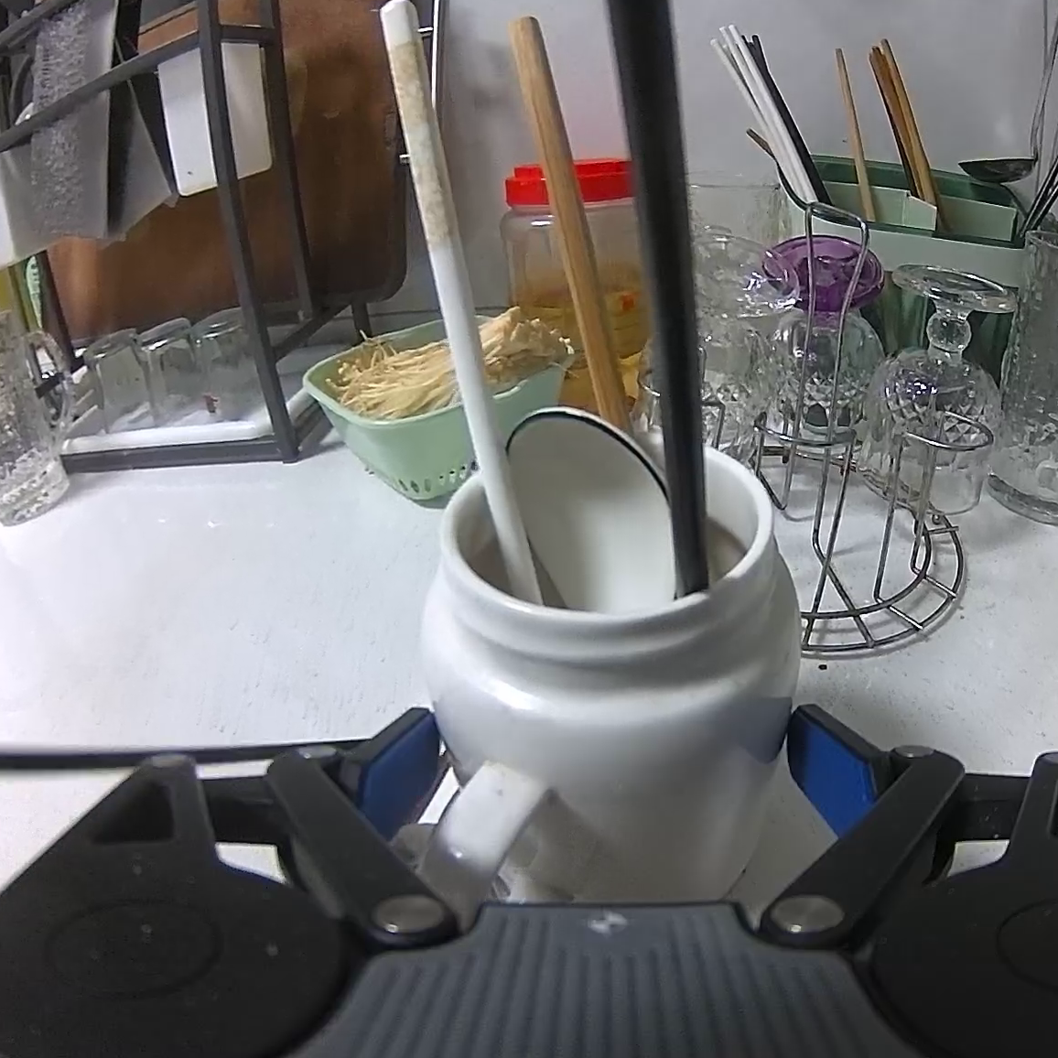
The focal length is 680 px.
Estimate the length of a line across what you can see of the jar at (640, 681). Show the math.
Physical size ~ 6.7 cm
Endpoints: (433, 705), (798, 664)
Size in the image = sqrt((798 - 433)**2 + (705 - 664)**2) = 367 px
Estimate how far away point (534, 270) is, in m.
0.391
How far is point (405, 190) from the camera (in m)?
0.400
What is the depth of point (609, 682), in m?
0.104
